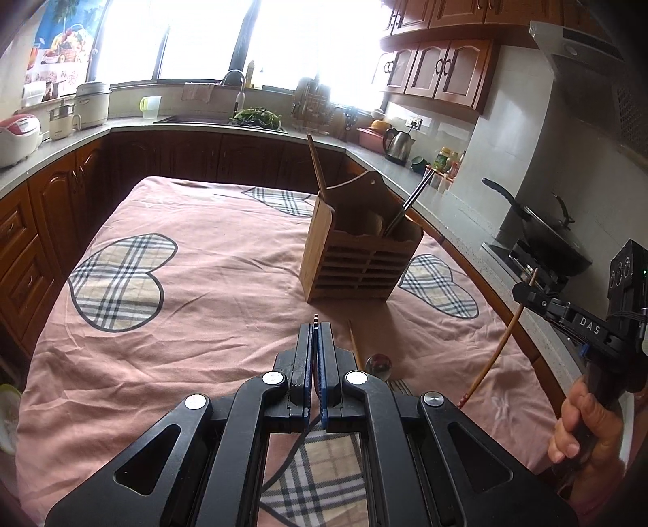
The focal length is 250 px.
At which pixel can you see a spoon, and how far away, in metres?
(379, 363), 0.274 metres

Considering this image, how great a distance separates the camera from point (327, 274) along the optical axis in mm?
334

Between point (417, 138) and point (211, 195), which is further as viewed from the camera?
point (417, 138)

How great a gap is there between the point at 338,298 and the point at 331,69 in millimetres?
2114

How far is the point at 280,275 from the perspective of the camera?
389 mm

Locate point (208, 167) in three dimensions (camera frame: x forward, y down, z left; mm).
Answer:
(1264, -563, 590)

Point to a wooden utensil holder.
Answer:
(361, 260)

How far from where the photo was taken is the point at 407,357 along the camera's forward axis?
0.315 metres

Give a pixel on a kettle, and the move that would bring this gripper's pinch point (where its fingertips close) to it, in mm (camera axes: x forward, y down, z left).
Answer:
(399, 144), offset (1296, -827, -573)

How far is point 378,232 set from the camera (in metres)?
0.313

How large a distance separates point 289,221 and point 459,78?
1.160m

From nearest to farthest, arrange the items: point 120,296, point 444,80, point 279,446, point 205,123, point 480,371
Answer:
point 279,446, point 120,296, point 480,371, point 444,80, point 205,123

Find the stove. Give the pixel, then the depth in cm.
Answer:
(518,261), 61.3 cm

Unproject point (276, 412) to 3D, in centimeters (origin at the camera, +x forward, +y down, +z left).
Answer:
(6.9, 4.6, 1.1)

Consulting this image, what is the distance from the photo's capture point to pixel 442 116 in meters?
1.269

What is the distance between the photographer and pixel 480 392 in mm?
275

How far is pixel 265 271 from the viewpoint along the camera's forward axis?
0.385 meters

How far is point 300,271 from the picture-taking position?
0.392m

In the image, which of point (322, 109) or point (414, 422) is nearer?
point (414, 422)

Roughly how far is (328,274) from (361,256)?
0.050 meters

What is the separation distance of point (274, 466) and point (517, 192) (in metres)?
1.051
